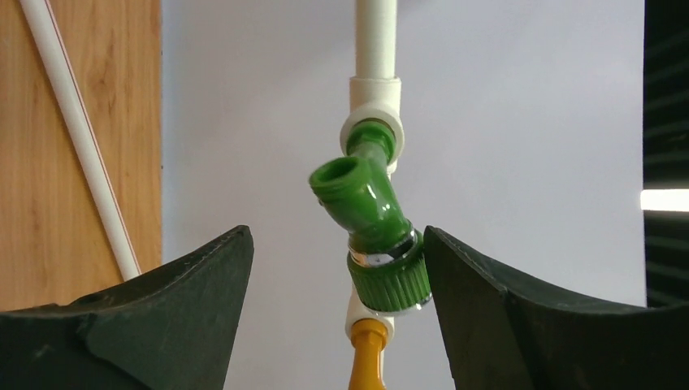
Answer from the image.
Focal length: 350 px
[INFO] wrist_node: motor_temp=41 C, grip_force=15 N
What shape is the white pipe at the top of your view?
It is a straight, round cylinder.
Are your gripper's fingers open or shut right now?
Open, with a gap between them
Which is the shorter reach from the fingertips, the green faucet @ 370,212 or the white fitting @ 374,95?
green faucet
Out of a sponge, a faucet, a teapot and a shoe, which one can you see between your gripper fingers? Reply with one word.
Faucet
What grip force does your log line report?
15 N
